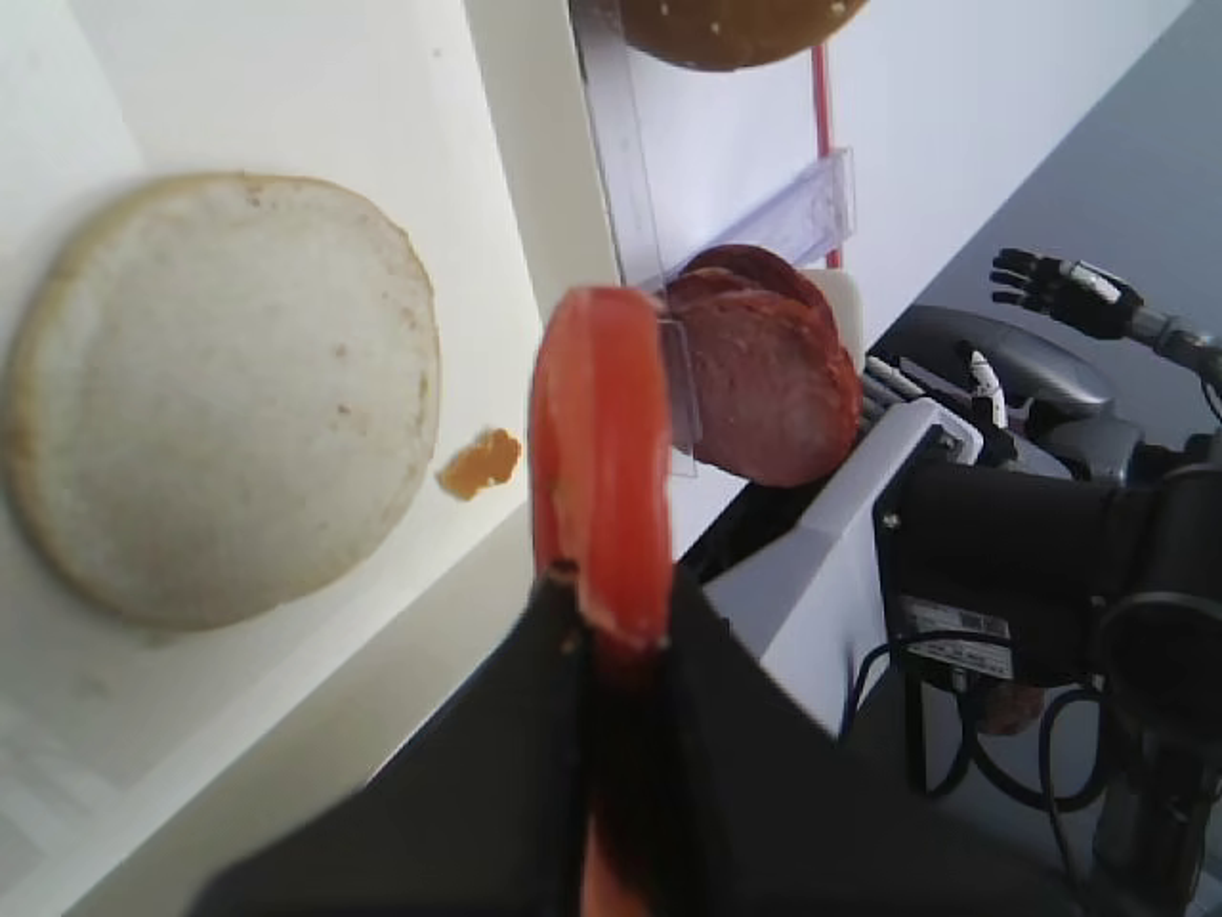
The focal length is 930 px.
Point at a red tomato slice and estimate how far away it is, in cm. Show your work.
Position in the image: (600, 411)
Edge pixels: (597, 289), (602, 632)
Size in the image = sqrt((602 - 597)**2 + (632 - 289)**2) = 343 px
True size ~ 3.6 cm
Depth = focal length * true size / size in the image = 930 * 3.6 / 343 = 9.8 cm
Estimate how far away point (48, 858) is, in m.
0.168
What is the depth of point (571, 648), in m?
0.093
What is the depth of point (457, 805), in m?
0.066
